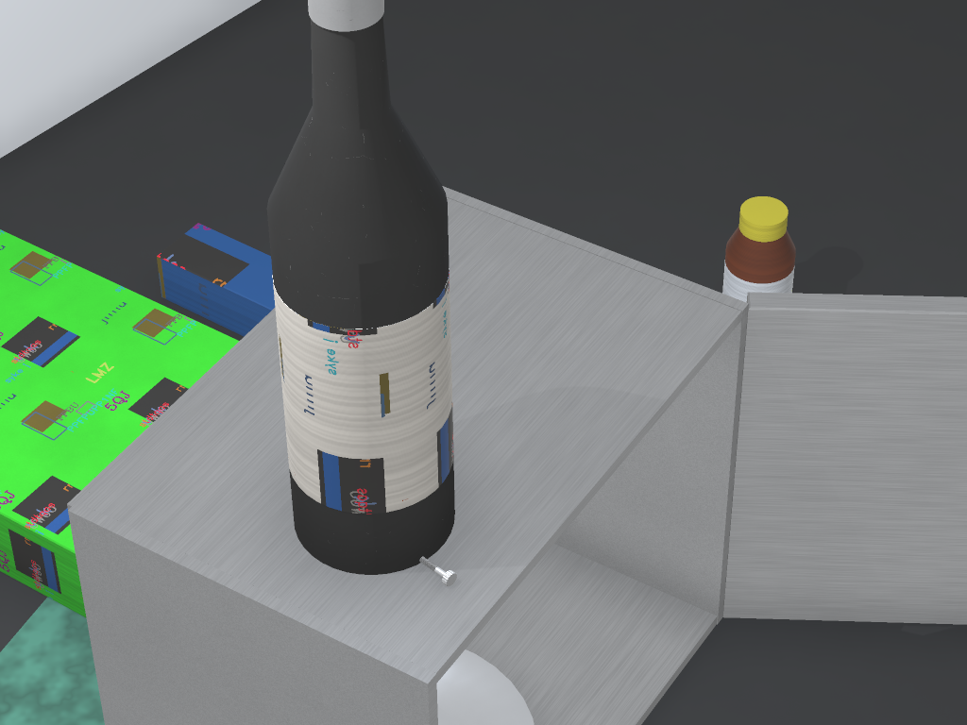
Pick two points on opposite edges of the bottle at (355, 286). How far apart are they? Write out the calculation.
Actual size ≈ 7.4 cm
Edge pixels: (274, 289), (449, 284)
Apparent size = √((449 - 274)² + (289 - 284)²) = 175 px
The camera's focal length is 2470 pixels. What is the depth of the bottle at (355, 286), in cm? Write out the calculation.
Depth = focal length × actual size / apparent size = 2470 × 7.4 / 175 = 104.4 cm
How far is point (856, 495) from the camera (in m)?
1.361
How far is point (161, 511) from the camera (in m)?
1.169
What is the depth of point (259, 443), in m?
1.203
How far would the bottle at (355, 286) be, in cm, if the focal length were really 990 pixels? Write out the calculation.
Depth = focal length × actual size / apparent size = 990 × 7.4 / 175 = 41.9 cm
